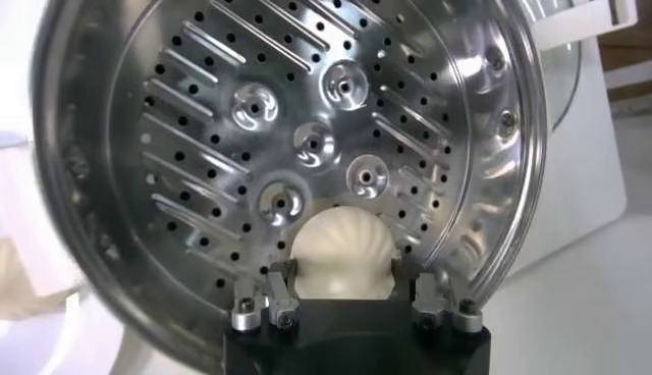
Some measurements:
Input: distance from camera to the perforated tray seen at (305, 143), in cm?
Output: Approx. 25.5 cm
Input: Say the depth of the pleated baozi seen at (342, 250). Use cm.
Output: Approx. 23.1 cm
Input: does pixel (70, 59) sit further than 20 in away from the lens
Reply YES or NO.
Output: NO
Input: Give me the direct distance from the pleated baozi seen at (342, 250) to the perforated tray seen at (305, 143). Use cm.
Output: Approx. 8.6 cm
